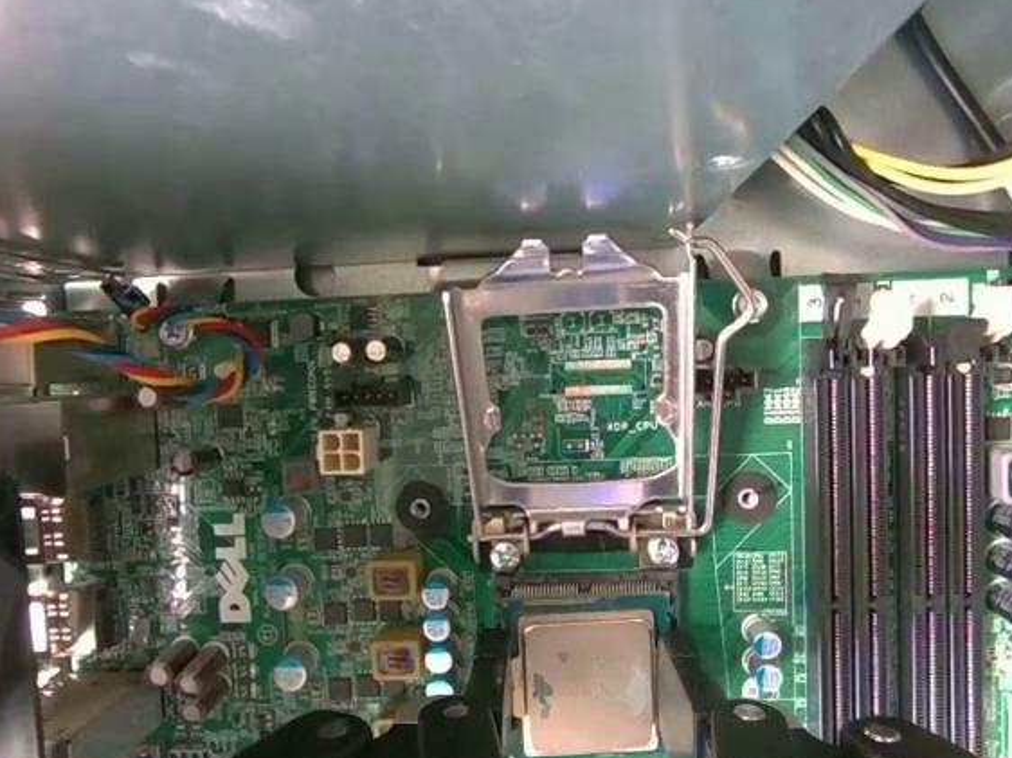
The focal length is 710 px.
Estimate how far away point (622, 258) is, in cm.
12.9
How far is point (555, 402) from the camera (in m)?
0.16
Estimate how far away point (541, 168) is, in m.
0.09
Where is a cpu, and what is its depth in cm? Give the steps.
Position in the image: (587, 683)
Endpoints: (589, 613), (589, 753)
Size in pixels = 753 − 613 = 140 px
True size ≈ 3.2 cm
Distance = focal length × true size / size in pixels = 710 × 3.2 / 140 = 16.2 cm
